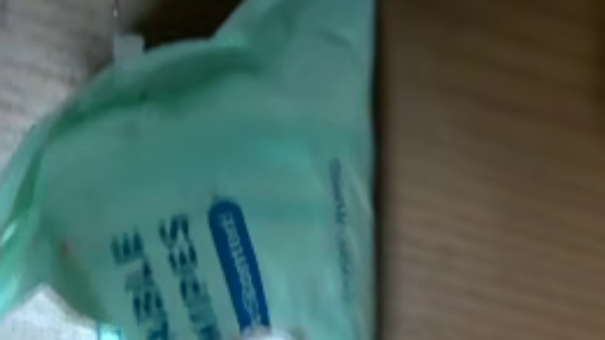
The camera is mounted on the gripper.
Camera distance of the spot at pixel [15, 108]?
About 129 millimeters
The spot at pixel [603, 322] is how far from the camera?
About 146 millimeters
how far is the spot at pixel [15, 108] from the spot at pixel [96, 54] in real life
About 17 millimeters
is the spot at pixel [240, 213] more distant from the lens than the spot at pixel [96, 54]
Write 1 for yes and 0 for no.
0
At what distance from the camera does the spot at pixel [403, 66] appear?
About 130 millimeters
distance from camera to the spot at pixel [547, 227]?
About 139 millimeters
